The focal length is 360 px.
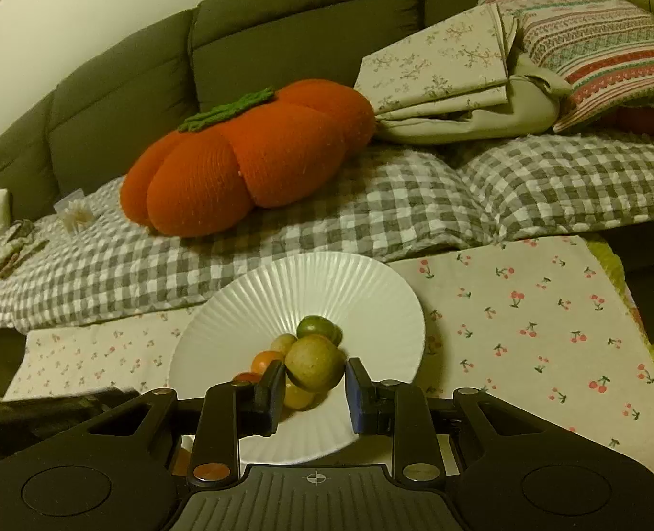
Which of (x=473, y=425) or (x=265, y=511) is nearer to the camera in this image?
(x=265, y=511)

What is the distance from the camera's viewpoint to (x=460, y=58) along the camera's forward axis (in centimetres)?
43.0

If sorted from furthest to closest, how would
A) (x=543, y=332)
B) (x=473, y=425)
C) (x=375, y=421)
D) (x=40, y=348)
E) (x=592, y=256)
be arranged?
1. (x=40, y=348)
2. (x=592, y=256)
3. (x=543, y=332)
4. (x=375, y=421)
5. (x=473, y=425)

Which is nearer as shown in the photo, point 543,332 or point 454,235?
point 543,332

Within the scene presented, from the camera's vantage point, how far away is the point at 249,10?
0.700 metres

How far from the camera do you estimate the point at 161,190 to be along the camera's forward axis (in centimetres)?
36.2

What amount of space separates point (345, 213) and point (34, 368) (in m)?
0.509

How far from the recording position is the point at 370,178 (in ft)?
1.398

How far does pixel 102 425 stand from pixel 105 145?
1.036m

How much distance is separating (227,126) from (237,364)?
0.269 m

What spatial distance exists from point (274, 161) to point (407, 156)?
207 millimetres

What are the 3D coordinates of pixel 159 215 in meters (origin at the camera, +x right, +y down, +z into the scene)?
(-0.186, -0.057, 0.367)

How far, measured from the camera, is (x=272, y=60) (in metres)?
0.727

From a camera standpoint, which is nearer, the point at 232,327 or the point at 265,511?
the point at 265,511

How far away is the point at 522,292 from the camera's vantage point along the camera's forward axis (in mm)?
281

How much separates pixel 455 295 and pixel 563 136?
311 mm

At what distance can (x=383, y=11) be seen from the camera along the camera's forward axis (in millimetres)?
637

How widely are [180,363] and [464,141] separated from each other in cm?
49.1

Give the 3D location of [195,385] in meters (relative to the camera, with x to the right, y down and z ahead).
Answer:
(-0.108, 0.098, 0.268)

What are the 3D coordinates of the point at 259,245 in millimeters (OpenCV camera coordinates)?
(-74, -23, 392)

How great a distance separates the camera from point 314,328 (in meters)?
0.289

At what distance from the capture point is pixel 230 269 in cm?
38.5

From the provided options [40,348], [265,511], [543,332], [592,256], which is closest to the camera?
[265,511]
